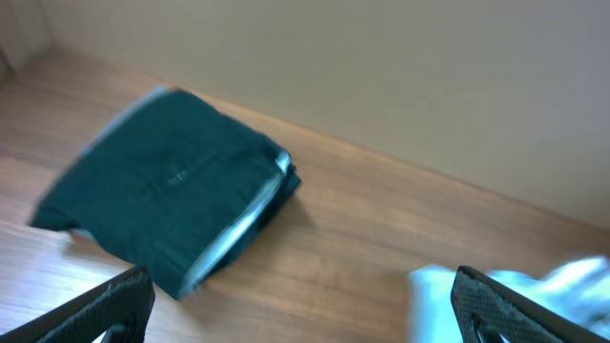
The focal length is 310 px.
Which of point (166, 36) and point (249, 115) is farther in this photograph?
point (249, 115)

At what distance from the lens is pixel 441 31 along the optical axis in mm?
469

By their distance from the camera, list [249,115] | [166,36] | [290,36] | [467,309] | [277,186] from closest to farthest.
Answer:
[467,309] → [277,186] → [290,36] → [166,36] → [249,115]

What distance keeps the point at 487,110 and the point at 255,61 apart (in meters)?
0.434

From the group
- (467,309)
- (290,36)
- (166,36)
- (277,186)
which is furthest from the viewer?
(166,36)

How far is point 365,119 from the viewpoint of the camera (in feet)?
2.079

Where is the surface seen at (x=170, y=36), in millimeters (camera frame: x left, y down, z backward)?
(251, -253, -571)

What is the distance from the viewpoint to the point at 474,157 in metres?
0.657

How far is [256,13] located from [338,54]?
0.495ft

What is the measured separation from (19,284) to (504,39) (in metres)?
0.746

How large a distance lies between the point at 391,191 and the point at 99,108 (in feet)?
1.929

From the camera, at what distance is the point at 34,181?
0.462 metres

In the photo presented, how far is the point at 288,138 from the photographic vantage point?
653 millimetres

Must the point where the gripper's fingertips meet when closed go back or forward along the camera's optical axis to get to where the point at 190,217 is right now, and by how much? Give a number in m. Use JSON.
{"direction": "forward", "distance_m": 0.274}

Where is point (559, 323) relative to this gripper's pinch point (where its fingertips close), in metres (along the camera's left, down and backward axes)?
(-0.052, -0.004, 0.034)

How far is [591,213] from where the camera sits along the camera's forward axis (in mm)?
721

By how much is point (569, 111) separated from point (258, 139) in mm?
536

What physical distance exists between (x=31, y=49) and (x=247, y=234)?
0.575 metres

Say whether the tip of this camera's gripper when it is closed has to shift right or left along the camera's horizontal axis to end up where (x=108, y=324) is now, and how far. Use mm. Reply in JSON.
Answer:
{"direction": "left", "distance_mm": 47}

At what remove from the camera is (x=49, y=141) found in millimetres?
506

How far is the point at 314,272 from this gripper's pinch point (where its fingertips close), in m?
0.423

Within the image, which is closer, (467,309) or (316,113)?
(467,309)

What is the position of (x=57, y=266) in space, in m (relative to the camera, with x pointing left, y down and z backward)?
(0.330, 0.125, -0.407)

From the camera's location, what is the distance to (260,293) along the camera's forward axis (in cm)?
45.7

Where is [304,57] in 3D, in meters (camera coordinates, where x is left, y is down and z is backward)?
(0.002, -0.204, -0.548)

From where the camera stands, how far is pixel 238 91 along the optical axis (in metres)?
0.640

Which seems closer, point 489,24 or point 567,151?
point 489,24
